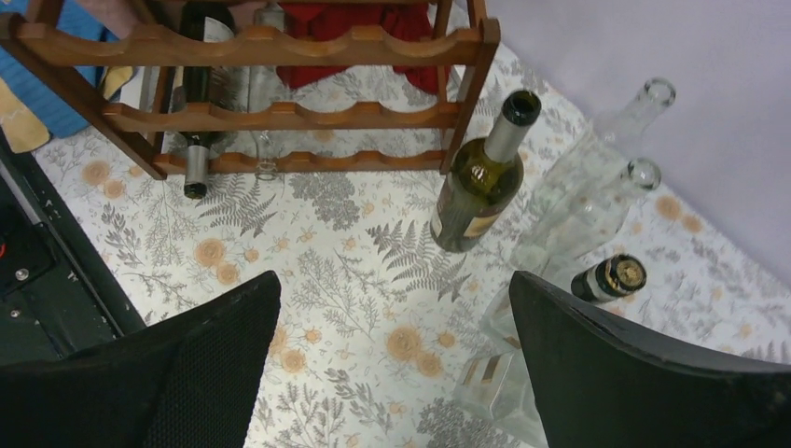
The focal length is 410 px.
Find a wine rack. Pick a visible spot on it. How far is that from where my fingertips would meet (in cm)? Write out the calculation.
Where the fingertips would meet: at (397, 278), depth ≈ 14.9 cm
Wine rack: at (48, 50), depth ≈ 35.0 cm
Ahead = object depth − fingertip depth = 35.0 − 14.9 = 20.1 cm
Right of the fingertips ≈ -30.7 cm
Down from the fingertips ≈ -17.4 cm
Straight-line distance = √(ahead² + right² + down²) = √(20.1² + (-30.7)² + (-17.4)²) = 40.6 cm
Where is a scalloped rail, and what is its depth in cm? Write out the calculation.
Pixel: (204, 117)
Edges: (106, 118), (457, 114)
Span in pixels = √((457 − 106)² + (118 − 114)²) = 351 px
Real span ≈ 39.6 cm
Depth = focal length × real span / span in pixels = 410 × 39.6 / 351 = 46.3 cm
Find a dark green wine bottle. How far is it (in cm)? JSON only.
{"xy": [207, 19], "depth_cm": 55.9}
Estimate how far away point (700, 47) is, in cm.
47.8
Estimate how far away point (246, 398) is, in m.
0.12
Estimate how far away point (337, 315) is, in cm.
53.1
